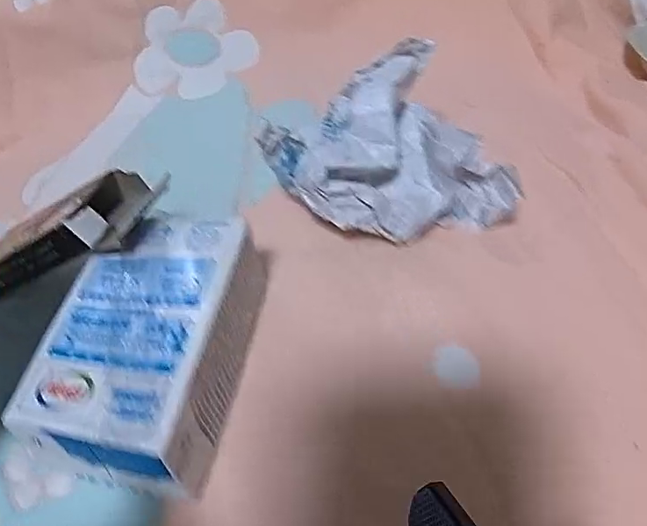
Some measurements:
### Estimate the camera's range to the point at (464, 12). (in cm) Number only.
38

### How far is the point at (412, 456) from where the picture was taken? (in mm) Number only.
180

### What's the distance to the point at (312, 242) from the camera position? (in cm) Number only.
26

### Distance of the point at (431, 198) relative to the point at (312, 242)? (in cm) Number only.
6

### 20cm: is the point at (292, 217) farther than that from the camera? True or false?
true

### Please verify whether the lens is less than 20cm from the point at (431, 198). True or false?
false

